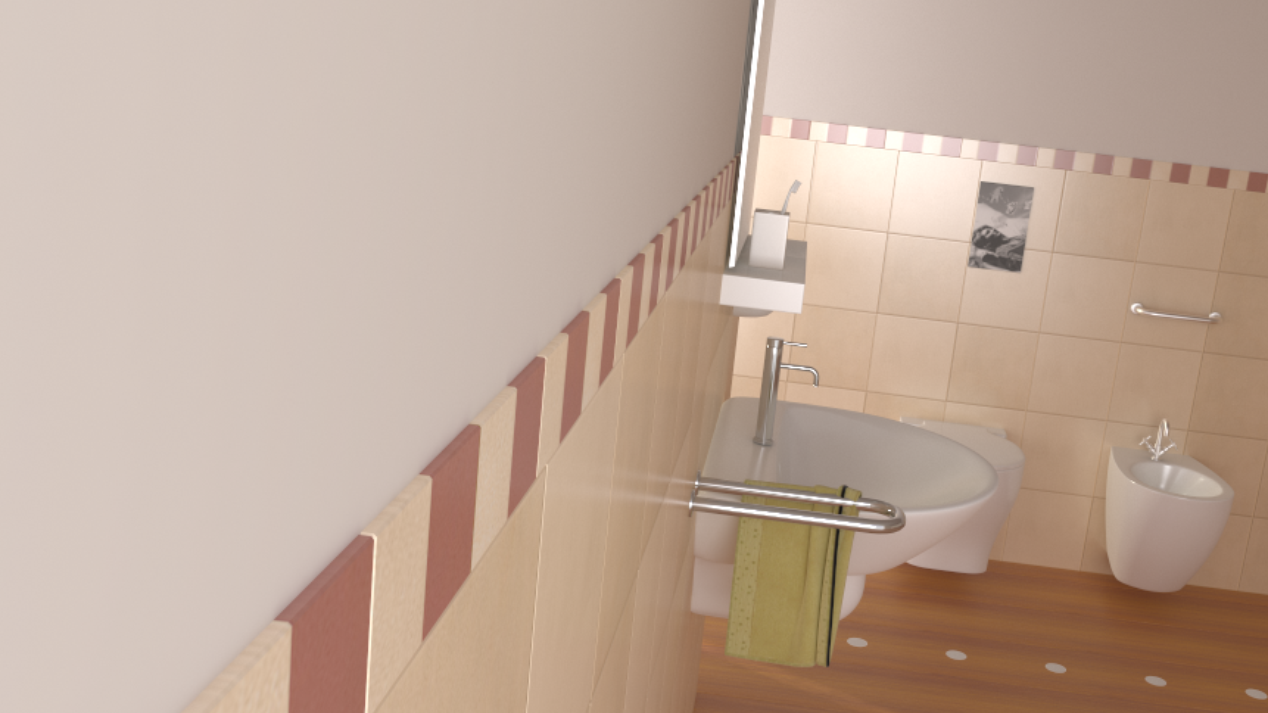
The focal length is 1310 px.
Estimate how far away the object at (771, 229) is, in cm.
222.2
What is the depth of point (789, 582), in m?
2.055
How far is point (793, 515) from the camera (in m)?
1.993
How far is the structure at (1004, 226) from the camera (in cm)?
421.4
